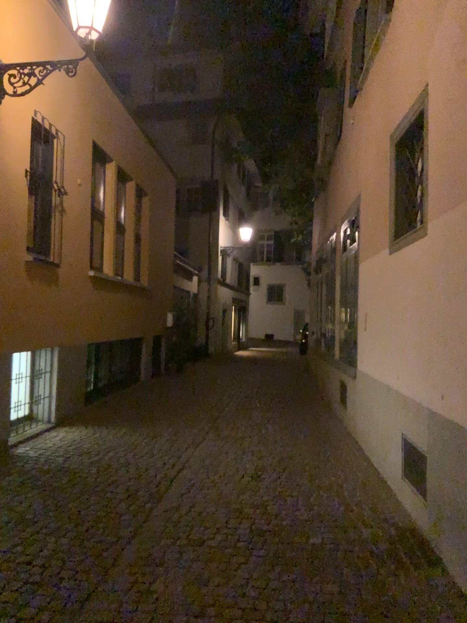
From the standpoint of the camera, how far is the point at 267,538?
355 cm

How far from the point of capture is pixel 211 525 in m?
3.75

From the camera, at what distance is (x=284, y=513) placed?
156 inches

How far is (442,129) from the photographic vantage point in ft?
11.2

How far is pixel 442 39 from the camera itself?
340 centimetres

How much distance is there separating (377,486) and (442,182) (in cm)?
267

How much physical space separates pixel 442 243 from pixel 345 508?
2167mm

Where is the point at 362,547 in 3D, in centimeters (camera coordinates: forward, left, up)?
(339, -85, -158)

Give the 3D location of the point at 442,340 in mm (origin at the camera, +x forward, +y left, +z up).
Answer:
(3256, -1314, -225)

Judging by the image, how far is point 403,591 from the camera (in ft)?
9.39

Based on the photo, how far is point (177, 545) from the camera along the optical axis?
3.43 m

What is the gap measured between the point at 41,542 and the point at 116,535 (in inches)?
19.0

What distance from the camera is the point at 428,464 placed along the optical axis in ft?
11.6

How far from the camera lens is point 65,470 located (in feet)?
15.8

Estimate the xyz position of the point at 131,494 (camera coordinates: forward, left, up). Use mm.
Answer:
(4336, 843, -1575)
